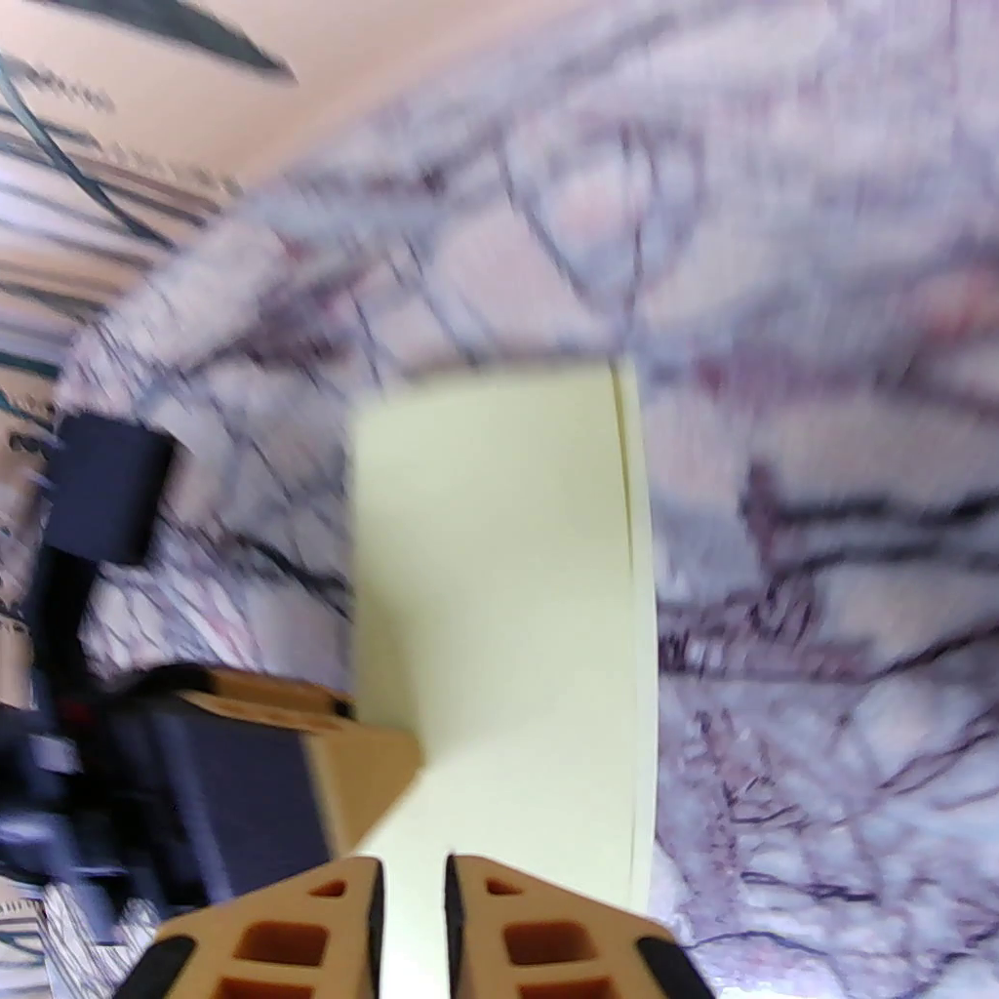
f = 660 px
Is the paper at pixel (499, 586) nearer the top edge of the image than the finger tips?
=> yes
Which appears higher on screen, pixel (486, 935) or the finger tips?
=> the finger tips
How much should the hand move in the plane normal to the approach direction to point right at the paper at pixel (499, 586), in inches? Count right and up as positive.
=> 0.8, -0.9
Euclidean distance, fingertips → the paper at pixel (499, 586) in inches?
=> 4.1
